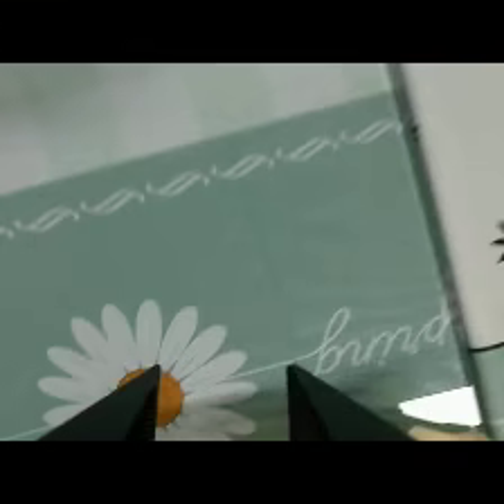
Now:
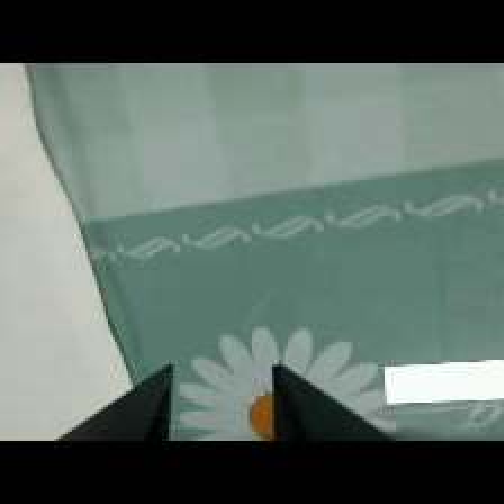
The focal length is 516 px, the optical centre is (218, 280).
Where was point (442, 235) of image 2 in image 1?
[255, 191]
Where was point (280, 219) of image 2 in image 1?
[112, 192]
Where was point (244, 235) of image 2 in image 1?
[81, 211]
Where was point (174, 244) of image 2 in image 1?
[13, 228]
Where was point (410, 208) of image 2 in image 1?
[225, 169]
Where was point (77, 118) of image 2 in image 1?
out of view
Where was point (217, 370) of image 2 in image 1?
[72, 356]
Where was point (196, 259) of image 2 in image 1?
[38, 241]
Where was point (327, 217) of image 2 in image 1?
[154, 185]
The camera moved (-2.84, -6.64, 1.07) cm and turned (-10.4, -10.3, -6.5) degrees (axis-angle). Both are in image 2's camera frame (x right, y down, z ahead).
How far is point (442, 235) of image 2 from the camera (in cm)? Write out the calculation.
Same point in image 1: (255, 191)
Lens distortion: small
Corrected for the turn = (255, 191) rotated by (10.4, 10.3, 6.5) degrees = (371, 96)
Shift in y = 96 - 235 = -139 px
Pixels from centre = 96 - 280 = -184 px
Depth = (focal length * move down - pixels from centre * move ahead) / shift = (516 * (-6.64) - (-184) * 1.07) / (-139) = (-3426.24 - (-196.88)) / (-139) = -3229.36 / (-139) = 23.2 cm
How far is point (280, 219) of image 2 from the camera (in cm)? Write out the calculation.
Same point in image 1: (112, 192)
Lens distortion: small
Corrected for the turn = (112, 192) rotated by (10.4, 10.3, 6.5) degrees = (220, 87)
Shift in y = 87 - 219 = -132 px
Pixels from centre = 87 - 280 = -193 px
Depth = (focal length * move down - pixels from centre * move ahead) / shift = (516 * (-6.64) - (-193) * 1.07) / (-132) = (-3426.24 - (-206.51)) / (-132) = -3219.73 / (-132) = 24.4 cm
